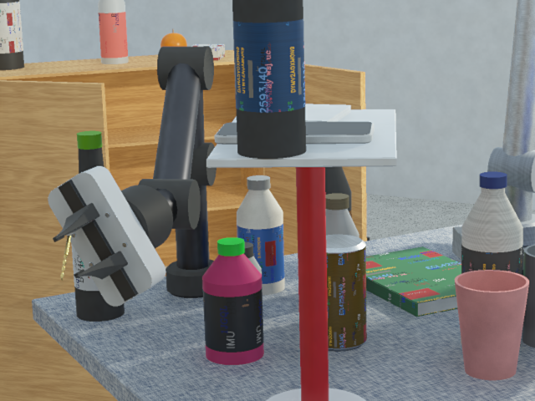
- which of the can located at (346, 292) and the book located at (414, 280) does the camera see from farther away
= book
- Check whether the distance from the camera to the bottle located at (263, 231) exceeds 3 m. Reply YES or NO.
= NO
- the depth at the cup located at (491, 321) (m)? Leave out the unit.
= 1.29
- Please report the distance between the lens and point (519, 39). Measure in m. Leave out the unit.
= 1.78
